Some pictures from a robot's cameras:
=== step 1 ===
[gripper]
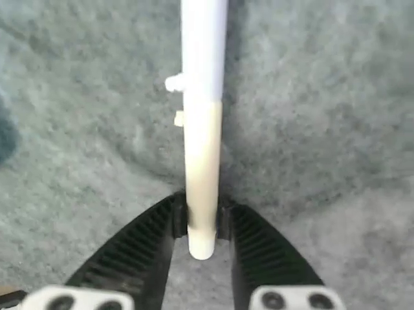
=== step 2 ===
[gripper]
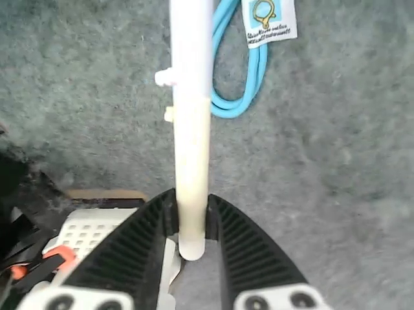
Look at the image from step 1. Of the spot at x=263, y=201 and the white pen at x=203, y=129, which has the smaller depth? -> white pen at x=203, y=129
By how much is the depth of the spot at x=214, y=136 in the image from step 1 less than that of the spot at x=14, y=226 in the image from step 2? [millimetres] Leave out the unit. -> 133
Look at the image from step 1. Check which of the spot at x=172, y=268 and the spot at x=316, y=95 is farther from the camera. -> spot at x=172, y=268
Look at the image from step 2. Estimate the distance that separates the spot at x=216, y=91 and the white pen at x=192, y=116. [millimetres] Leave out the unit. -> 100
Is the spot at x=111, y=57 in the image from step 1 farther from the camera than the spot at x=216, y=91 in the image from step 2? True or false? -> False
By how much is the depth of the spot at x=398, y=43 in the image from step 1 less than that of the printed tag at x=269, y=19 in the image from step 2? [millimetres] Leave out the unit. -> 91
